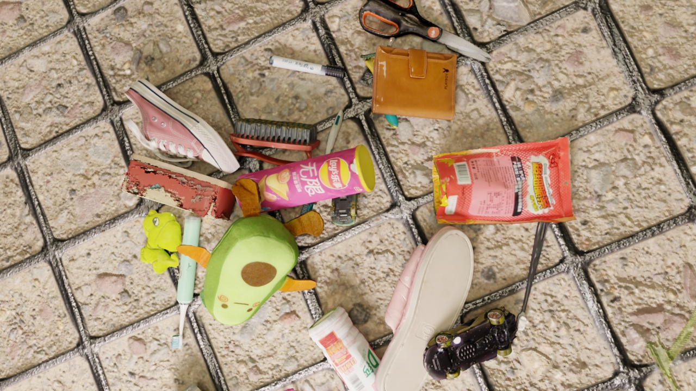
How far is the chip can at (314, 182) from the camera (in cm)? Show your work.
Edges: (260, 195), (374, 165)
Real span across the view ≈ 18.2 cm
Span in pixels = √((374 − 260)² + (195 − 165)²) = 118 px
Focal length ≈ 500 px
Depth = focal length × real span / span in pixels = 500 × 18.2 / 118 = 77.1 cm
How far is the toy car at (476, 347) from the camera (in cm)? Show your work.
Edges: (423, 363), (517, 322)
Real span across the view ≈ 15.1 cm
Span in pixels = √((517 − 423)² + (363 − 322)²) = 103 px
Depth = focal length × real span / span in pixels = 500 × 15.1 / 103 = 73.3 cm
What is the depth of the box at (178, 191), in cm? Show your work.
Edges: (127, 171), (234, 205)
Real span across the view ≈ 18.3 cm
Span in pixels = √((234 − 127)² + (205 − 171)²) = 112 px
Depth = focal length × real span / span in pixels = 500 × 18.3 / 112 = 81.7 cm
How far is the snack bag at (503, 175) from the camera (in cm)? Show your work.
Edges: (433, 188), (570, 179)
Real span across the view ≈ 20.8 cm
Span in pixels = √((570 − 433)² + (188 − 179)²) = 137 px
Depth = focal length × real span / span in pixels = 500 × 20.8 / 137 = 75.9 cm
